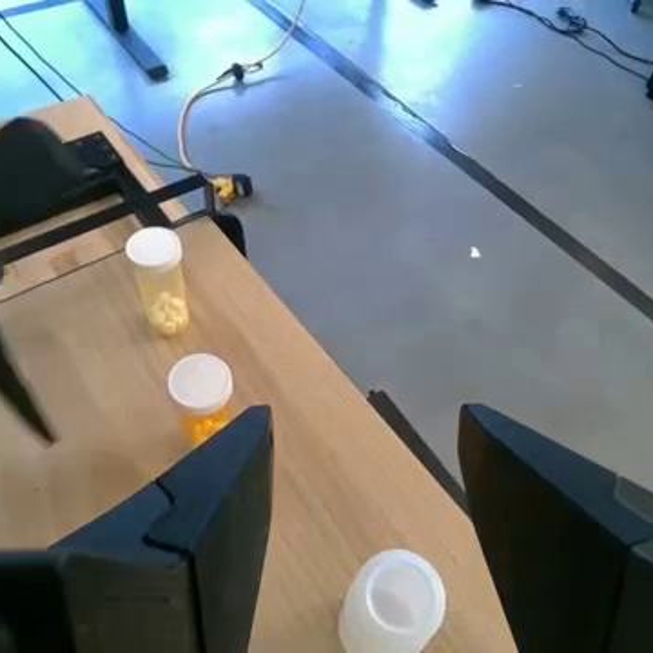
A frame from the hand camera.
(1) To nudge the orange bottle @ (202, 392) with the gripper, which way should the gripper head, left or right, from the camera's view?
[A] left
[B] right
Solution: [A] left
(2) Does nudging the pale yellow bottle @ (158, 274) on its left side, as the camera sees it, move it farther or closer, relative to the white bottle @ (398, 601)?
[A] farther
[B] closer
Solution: [B] closer
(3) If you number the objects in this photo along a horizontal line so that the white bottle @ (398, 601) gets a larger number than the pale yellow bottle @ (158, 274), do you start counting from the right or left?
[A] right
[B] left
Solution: [B] left
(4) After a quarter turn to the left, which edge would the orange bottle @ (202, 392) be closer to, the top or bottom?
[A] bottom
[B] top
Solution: [A] bottom
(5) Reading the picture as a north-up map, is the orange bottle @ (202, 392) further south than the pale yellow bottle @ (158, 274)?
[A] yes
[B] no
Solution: [A] yes
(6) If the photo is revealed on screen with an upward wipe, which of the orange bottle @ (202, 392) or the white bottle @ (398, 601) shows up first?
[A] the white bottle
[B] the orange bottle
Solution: [A] the white bottle
